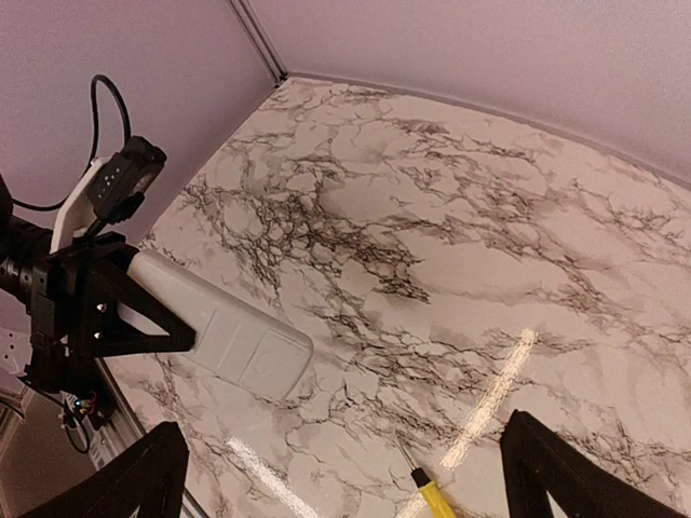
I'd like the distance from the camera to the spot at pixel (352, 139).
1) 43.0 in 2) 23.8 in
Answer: 2
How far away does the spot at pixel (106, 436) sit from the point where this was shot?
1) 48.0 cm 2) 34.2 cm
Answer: 1
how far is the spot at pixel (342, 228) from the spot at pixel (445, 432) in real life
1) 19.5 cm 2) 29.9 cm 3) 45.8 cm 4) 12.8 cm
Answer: 2
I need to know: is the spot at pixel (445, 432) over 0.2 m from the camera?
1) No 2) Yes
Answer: 2
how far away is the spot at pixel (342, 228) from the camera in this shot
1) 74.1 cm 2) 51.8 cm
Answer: 2
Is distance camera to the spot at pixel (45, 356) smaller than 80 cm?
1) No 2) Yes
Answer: 2
